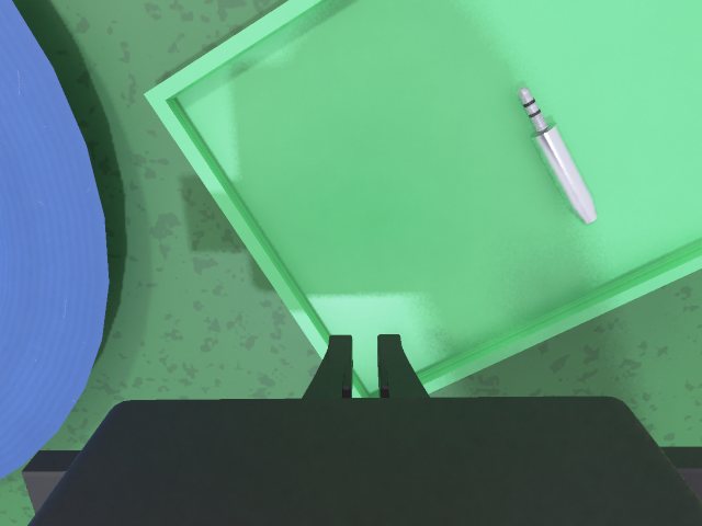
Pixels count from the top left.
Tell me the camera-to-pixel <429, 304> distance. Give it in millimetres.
178
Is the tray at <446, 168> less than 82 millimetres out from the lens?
Nope.
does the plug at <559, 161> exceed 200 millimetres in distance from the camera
Nope.
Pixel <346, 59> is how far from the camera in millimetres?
150
